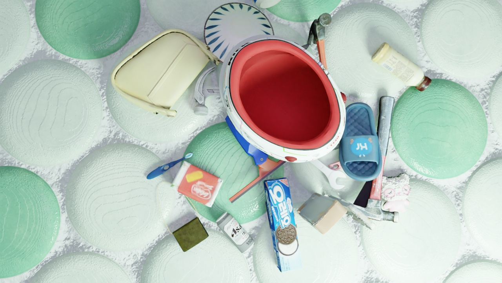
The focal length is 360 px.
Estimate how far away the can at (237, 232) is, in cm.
89.8
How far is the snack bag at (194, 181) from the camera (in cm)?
90.4
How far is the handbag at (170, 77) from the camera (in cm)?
90.1
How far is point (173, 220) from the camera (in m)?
0.894
